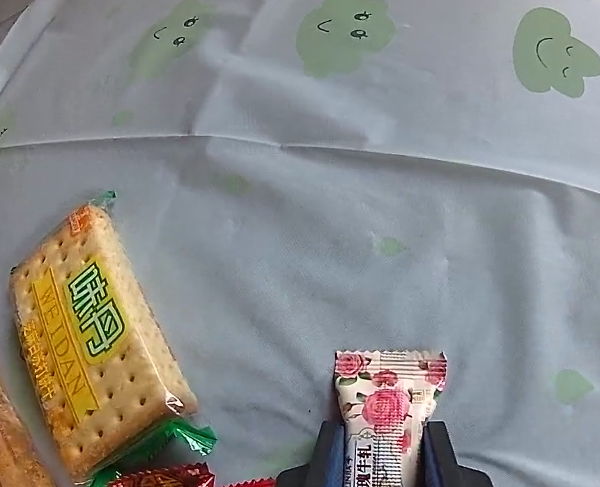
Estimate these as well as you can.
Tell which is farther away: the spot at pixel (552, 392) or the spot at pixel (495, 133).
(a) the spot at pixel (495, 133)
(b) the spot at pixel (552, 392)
(a)
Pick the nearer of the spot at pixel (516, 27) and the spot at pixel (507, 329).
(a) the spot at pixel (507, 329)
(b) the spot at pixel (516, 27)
(a)
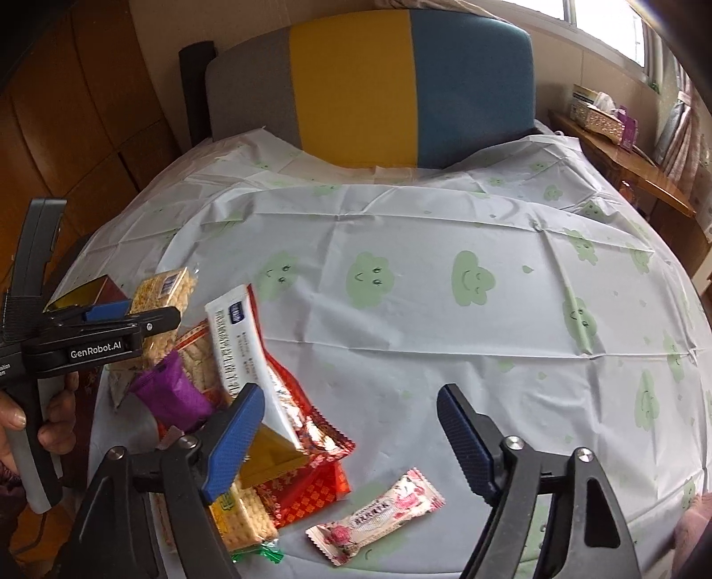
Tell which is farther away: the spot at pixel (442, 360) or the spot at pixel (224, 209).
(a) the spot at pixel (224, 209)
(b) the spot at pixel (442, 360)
(a)
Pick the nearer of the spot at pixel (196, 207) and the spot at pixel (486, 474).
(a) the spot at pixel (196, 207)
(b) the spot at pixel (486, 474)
(b)
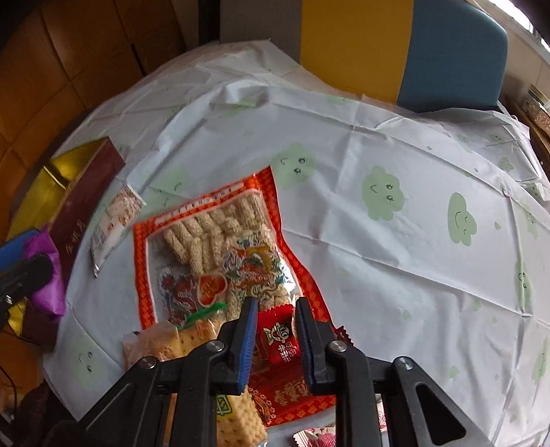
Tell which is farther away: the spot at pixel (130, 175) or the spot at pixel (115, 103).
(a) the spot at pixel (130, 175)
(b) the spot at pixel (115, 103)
(b)
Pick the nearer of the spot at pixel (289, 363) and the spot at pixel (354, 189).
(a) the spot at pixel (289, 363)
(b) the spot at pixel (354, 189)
(a)
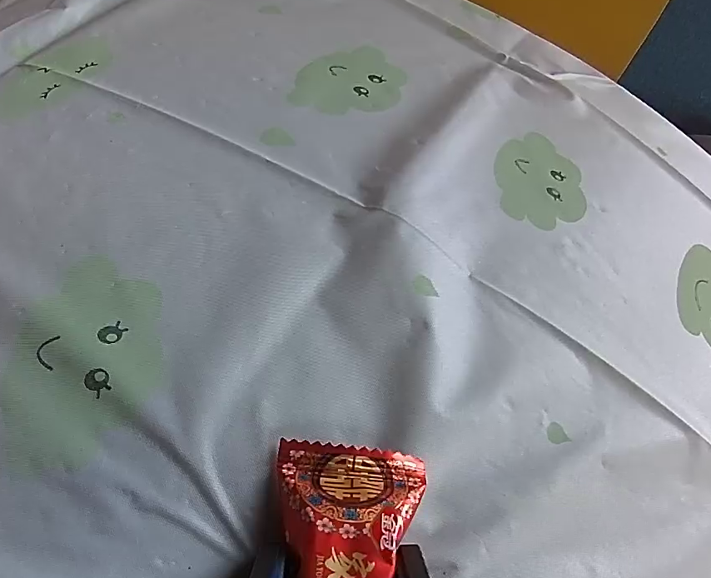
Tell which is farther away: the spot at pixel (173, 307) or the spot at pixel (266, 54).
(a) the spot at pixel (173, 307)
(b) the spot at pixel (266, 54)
(b)
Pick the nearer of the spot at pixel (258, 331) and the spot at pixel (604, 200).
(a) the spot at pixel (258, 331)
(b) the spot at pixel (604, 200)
(a)
